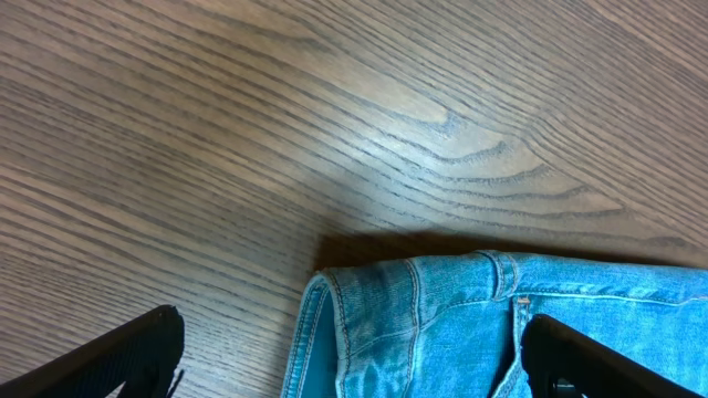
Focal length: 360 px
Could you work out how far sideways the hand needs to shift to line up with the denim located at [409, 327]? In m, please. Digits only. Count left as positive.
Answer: -0.028
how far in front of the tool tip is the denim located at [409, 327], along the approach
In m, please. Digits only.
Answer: 0.061
